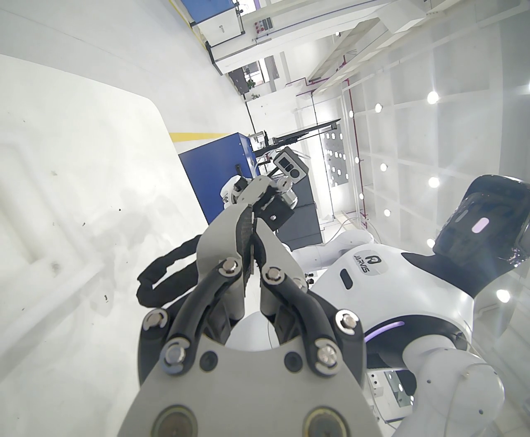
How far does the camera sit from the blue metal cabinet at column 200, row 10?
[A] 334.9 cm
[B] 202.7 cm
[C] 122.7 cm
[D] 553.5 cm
[A] 334.9 cm
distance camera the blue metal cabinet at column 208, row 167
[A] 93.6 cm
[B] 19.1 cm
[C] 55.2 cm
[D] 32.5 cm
[A] 93.6 cm
